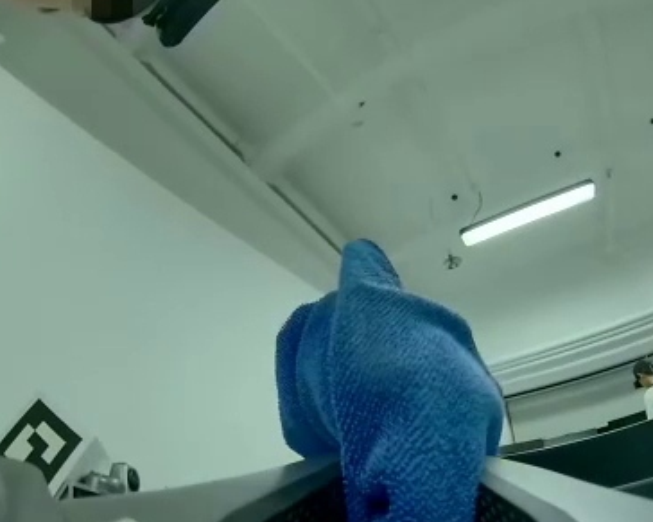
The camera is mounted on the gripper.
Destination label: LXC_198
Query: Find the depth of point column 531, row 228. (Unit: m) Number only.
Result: 2.40
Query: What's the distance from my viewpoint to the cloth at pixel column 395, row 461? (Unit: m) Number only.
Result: 0.06
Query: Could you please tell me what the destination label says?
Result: LXC_198
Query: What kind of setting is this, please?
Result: An indoor room with pale walls
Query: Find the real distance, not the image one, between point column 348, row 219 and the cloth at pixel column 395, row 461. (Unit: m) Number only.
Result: 2.90
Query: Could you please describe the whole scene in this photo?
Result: The camera looks upward in a room with pale walls and a pale ceiling, where a long rectangular light is switched on. A bunched blue textured fabric item stands out in the lower middle. A black and white square pattern is at the lower left, and part of a person can be seen at the right edge.
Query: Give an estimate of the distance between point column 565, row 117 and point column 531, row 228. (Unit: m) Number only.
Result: 1.22
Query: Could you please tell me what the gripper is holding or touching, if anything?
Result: A blue textured cloth
